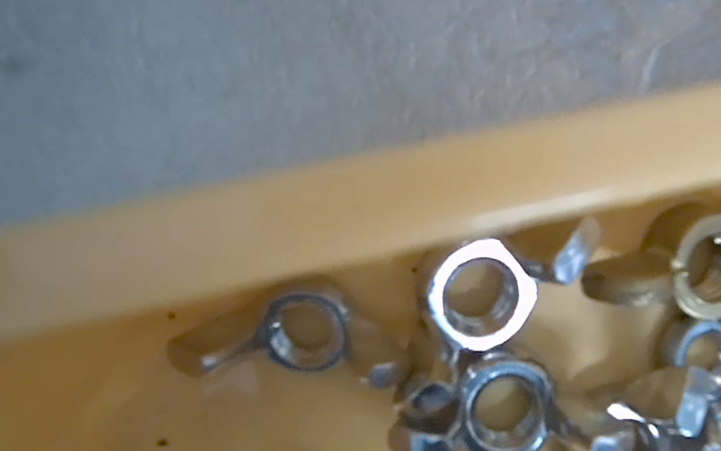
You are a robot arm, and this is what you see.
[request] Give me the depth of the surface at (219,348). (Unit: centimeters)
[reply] Looks like 9.2cm.
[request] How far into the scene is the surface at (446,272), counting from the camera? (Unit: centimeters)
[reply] That's 9.0cm.
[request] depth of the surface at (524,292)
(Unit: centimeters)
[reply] The depth is 8.8cm.
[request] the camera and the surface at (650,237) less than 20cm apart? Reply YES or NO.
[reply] YES
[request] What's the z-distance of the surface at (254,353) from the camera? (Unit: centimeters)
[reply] It's 9.8cm away.
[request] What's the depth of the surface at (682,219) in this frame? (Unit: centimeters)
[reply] Roughly 8.5cm.
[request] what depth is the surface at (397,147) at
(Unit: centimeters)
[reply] Approximately 9.7cm.
